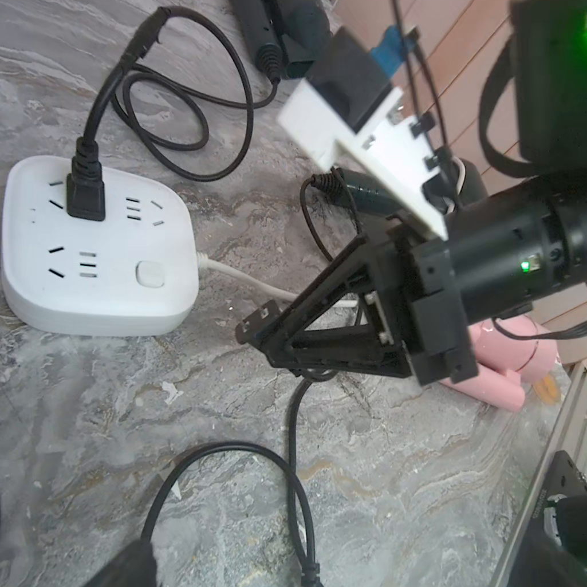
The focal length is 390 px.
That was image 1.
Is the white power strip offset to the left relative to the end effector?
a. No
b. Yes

b

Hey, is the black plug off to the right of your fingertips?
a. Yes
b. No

b

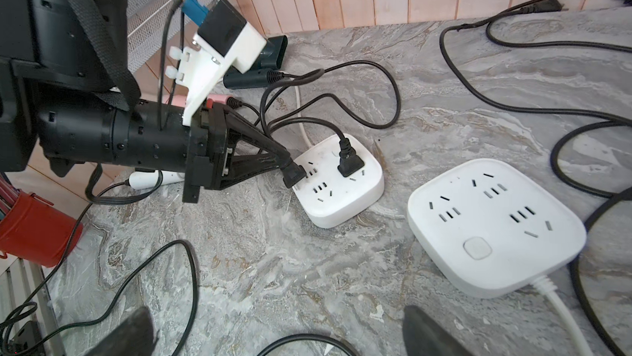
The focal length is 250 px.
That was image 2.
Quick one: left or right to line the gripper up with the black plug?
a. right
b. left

a

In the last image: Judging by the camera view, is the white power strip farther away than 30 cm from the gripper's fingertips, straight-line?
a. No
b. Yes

a

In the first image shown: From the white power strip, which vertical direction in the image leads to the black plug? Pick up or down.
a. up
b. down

a

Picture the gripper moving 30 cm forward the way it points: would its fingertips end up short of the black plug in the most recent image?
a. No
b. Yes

a

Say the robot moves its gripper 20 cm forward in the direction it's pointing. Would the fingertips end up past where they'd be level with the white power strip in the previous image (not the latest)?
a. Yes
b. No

a

